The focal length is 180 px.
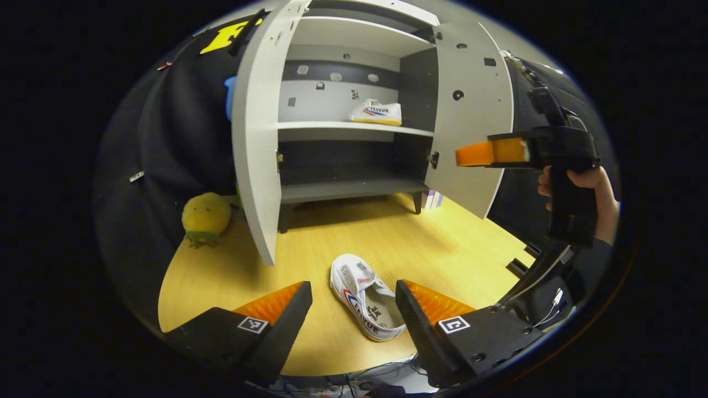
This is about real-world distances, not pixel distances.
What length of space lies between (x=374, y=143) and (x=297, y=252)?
0.552 m

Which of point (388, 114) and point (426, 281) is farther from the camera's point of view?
point (388, 114)

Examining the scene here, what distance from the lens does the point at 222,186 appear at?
65.5 cm

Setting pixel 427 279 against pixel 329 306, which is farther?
pixel 427 279

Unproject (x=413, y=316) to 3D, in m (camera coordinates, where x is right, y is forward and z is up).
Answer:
(0.041, 0.090, -0.090)

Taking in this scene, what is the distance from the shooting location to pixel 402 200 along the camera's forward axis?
0.692m

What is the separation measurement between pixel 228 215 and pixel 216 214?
0.156 ft

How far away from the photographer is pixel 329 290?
30.3 centimetres

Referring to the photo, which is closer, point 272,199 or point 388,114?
point 272,199

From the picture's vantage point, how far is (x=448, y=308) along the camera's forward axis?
8.4 centimetres

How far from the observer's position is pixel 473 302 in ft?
0.819

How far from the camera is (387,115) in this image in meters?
0.429

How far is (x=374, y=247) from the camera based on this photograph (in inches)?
16.98

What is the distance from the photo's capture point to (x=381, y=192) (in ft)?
1.583

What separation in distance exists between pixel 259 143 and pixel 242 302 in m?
0.324

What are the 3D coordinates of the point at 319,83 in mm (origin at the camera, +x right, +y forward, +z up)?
(-121, 512, 486)

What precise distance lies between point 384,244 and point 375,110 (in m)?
0.424

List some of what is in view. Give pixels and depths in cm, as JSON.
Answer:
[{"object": "shoe cabinet", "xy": [354, 187], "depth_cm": 48.5}, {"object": "yellow plush toy", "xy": [206, 216], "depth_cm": 36.3}, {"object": "wooden floor", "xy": [442, 249], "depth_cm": 42.9}]
